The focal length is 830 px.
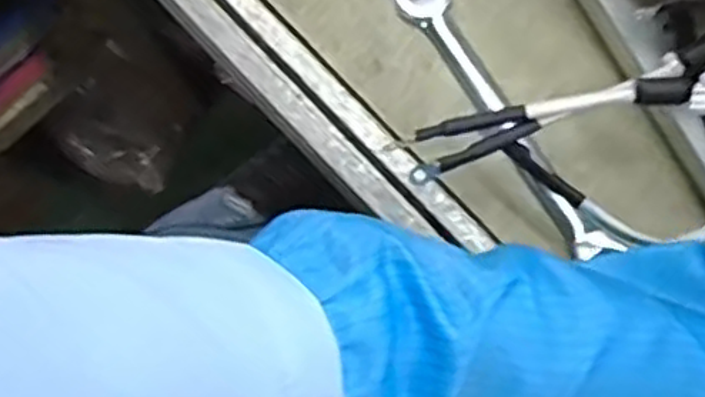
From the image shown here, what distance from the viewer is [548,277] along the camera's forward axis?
333mm

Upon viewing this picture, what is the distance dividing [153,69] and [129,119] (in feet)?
0.28

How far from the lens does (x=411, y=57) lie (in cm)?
51.1

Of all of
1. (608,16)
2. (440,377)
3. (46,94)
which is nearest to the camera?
(440,377)

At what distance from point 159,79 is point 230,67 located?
71.4cm

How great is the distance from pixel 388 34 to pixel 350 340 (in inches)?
10.84

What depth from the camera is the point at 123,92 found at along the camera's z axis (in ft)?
3.92

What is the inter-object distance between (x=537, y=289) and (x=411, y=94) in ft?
0.69

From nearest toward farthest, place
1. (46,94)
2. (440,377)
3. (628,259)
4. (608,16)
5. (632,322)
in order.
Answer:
1. (440,377)
2. (632,322)
3. (628,259)
4. (608,16)
5. (46,94)

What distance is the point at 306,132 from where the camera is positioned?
0.51 m

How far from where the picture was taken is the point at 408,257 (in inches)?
12.09

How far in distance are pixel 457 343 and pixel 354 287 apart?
43mm

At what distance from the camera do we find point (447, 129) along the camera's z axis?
0.44 meters

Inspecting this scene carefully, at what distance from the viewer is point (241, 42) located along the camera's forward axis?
52.4 centimetres

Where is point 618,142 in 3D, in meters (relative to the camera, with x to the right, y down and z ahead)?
(0.160, -0.034, 0.494)

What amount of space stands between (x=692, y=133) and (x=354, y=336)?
29.5 cm

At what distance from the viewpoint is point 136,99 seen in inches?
47.59

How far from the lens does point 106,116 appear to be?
1.20 m

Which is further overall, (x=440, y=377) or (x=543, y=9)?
(x=543, y=9)

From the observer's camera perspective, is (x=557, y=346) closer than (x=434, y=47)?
Yes

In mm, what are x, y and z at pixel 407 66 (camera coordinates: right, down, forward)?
(34, -81, 511)

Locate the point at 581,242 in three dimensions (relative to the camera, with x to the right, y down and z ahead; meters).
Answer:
(0.131, 0.025, 0.472)

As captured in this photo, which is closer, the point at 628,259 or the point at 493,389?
the point at 493,389
